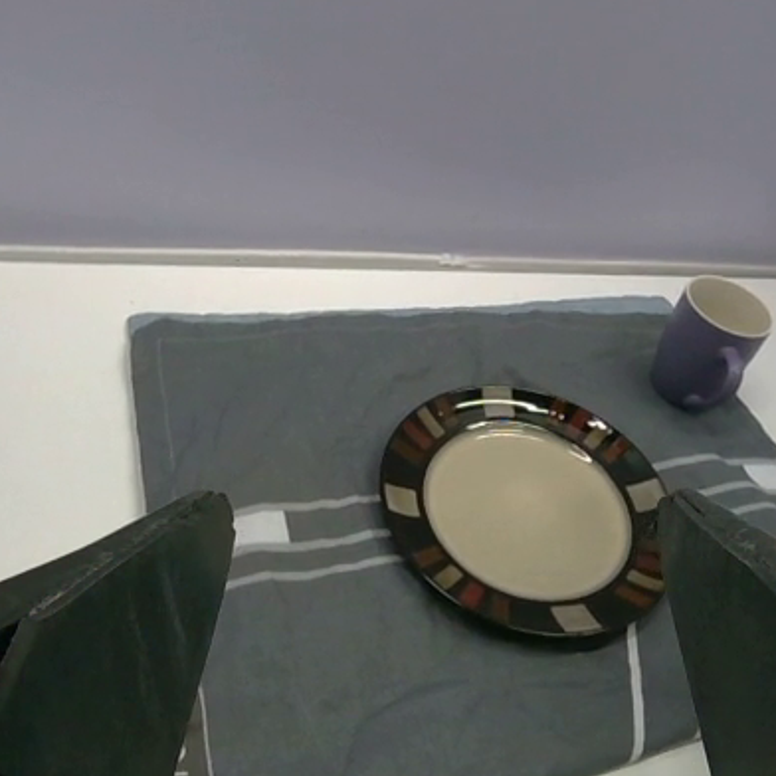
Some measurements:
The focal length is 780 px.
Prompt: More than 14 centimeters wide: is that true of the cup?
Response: nope

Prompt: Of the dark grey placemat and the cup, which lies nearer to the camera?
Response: dark grey placemat

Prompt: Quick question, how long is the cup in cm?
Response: 12.1

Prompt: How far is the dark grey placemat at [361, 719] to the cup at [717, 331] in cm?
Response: 41.0

